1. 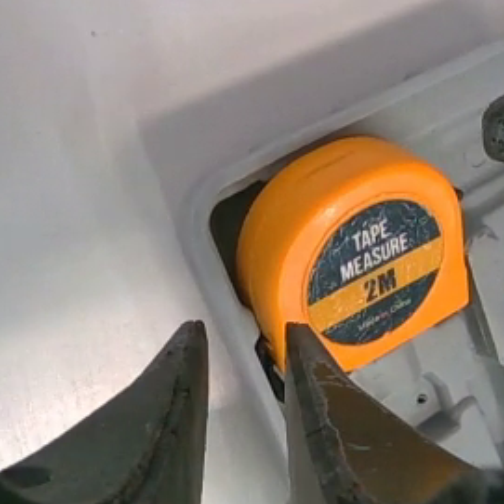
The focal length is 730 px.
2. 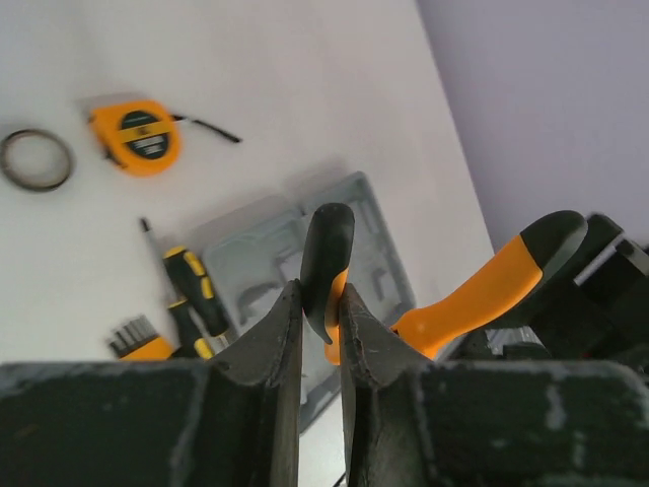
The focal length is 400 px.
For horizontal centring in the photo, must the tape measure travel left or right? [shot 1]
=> left
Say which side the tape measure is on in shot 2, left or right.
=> left
